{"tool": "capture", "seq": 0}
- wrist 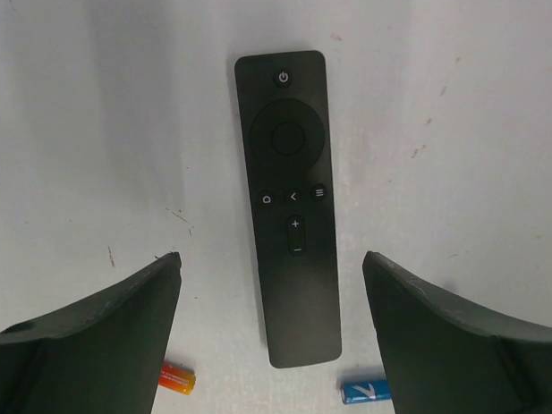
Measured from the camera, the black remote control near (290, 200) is 0.16 metres away.
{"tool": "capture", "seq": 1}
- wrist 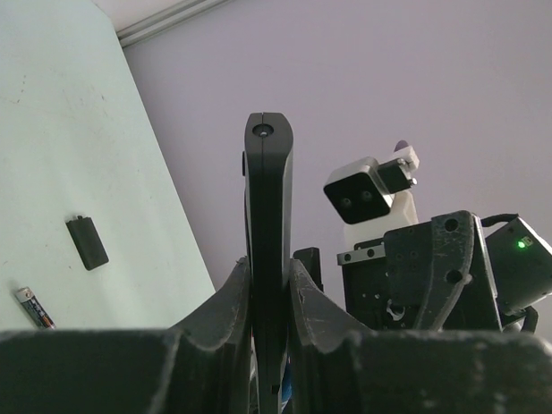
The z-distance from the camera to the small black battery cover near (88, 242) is 0.37 metres.
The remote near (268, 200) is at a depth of 0.09 metres.
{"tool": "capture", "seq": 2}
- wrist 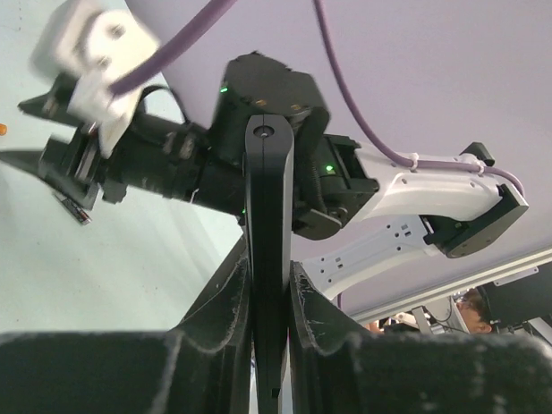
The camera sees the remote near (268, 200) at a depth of 0.09 metres.
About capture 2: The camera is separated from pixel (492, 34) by 0.70 metres.
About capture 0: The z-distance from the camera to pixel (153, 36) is 0.15 metres.
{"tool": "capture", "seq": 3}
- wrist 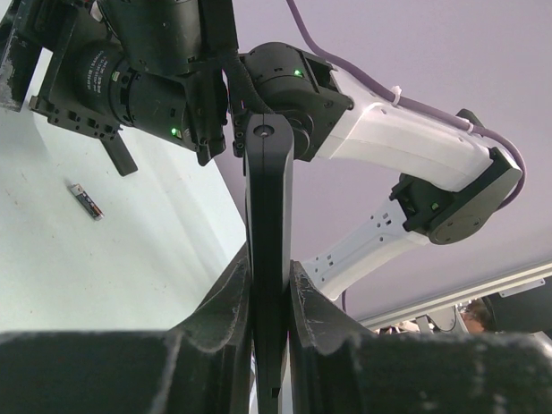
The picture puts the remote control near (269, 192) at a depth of 0.09 metres.
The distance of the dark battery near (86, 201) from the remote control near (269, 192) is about 0.33 metres.
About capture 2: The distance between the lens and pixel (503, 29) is 0.69 metres.
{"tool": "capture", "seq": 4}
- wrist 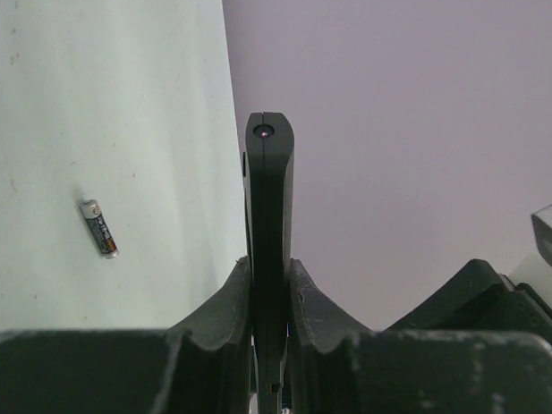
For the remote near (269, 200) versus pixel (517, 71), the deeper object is pixel (517, 71).
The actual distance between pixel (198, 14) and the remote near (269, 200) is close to 0.46 metres.
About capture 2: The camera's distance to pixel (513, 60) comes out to 0.70 metres.
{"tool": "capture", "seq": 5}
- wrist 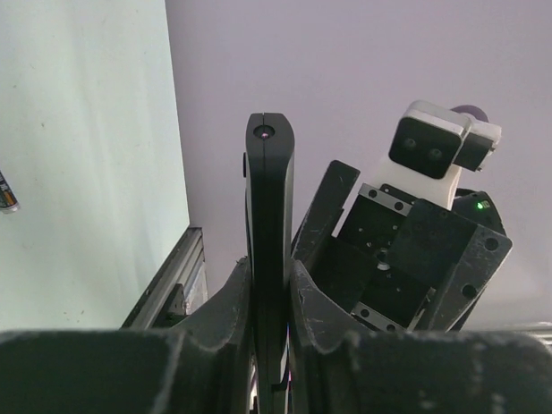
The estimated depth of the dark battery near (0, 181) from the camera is 0.20 metres.
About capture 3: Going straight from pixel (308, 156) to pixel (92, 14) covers 0.19 metres.
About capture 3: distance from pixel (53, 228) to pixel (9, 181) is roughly 0.05 metres
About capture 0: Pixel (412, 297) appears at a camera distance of 0.10 metres.
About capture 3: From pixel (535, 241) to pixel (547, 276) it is 0.09 metres.
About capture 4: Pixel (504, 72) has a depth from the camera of 0.61 metres.
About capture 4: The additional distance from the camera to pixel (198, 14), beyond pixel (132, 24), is 0.17 metres.
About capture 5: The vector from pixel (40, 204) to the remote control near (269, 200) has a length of 0.23 metres.
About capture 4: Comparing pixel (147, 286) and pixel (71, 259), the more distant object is pixel (147, 286).
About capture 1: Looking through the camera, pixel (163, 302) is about 0.49 metres away.
